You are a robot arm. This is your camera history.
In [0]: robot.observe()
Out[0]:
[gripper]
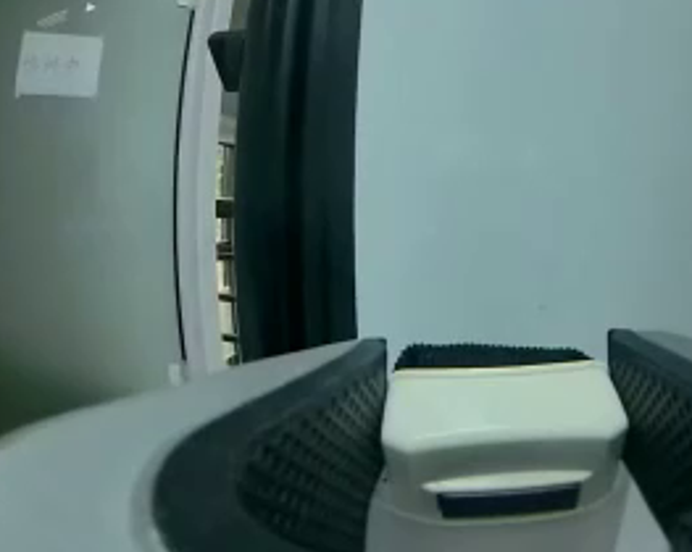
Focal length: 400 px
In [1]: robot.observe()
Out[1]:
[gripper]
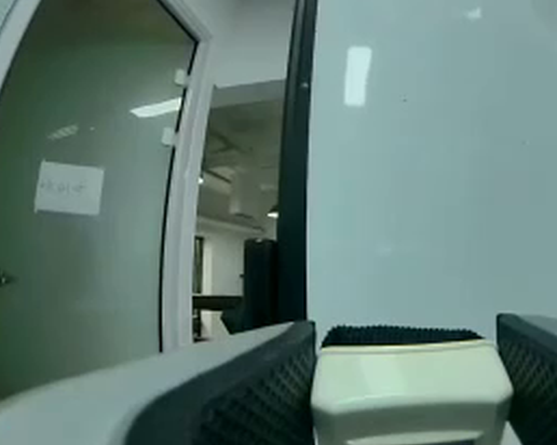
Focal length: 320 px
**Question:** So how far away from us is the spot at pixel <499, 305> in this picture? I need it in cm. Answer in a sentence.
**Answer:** The distance from the camera to the spot at pixel <499, 305> comes out to 18.2 cm.

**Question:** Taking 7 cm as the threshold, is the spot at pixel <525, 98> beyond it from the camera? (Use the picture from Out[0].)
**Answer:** Yes

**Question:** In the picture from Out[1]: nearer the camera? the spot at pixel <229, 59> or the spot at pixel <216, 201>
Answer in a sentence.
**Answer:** Looking at the spot at pixel <229, 59> and the spot at pixel <216, 201>, the camera sits closer to the spot at pixel <229, 59>.

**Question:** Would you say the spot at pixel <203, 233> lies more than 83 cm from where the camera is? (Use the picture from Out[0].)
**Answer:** Yes

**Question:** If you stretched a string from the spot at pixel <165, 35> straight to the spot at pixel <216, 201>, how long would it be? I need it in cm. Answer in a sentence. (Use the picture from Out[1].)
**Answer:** The segment joining the spot at pixel <165, 35> and the spot at pixel <216, 201> has a length of 217.2 cm.

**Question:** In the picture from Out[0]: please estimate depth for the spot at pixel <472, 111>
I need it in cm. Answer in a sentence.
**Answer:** Seen from the camera, the spot at pixel <472, 111> lies at a depth of 12.4 cm.

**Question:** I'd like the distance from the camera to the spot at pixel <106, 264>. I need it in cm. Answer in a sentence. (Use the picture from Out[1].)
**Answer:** The camera is separated from the spot at pixel <106, 264> by 139.0 cm.

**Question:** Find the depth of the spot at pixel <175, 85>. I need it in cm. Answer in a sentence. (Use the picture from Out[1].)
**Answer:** Judging by eye, the spot at pixel <175, 85> is 161.8 cm from the camera.

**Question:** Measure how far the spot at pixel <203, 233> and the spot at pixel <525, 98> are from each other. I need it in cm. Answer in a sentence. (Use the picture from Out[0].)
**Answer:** The spot at pixel <525, 98> lies at a distance from the spot at pixel <203, 233> of about 152.7 cm.

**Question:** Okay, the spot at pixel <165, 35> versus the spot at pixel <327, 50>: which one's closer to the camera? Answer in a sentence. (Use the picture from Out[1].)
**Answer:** Of the spot at pixel <165, 35> and the spot at pixel <327, 50>, the camera is closer to the spot at pixel <327, 50>.

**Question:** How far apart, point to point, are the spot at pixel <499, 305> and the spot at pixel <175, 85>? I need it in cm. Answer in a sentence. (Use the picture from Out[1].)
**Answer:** The straight-line distance between the spot at pixel <499, 305> and the spot at pixel <175, 85> is 175.0 cm.

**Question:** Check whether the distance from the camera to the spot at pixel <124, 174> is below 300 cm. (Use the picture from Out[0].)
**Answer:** Yes

